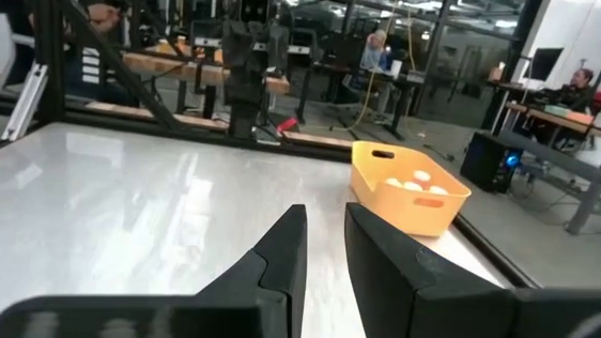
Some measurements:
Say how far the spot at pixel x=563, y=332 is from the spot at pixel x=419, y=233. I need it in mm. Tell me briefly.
distance from the spot at pixel x=563, y=332 to the spot at pixel x=419, y=233 is roughly 509 millimeters
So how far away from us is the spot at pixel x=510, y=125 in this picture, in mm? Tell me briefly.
The spot at pixel x=510, y=125 lies at roughly 3708 millimeters from the camera.
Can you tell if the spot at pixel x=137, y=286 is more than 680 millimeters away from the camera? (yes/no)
No.
